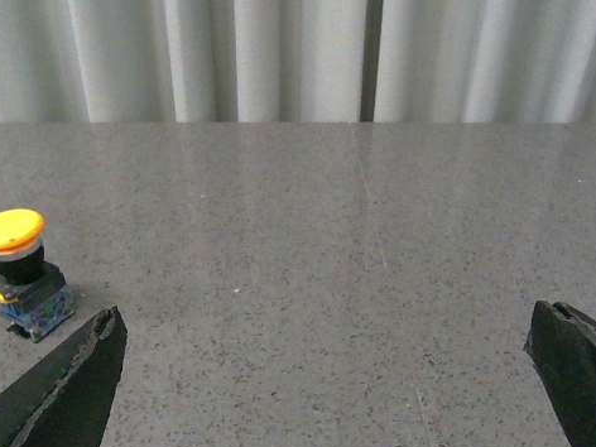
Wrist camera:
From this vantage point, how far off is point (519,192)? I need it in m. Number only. 0.491
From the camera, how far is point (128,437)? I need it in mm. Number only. 256
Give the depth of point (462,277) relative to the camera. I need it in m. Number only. 0.377
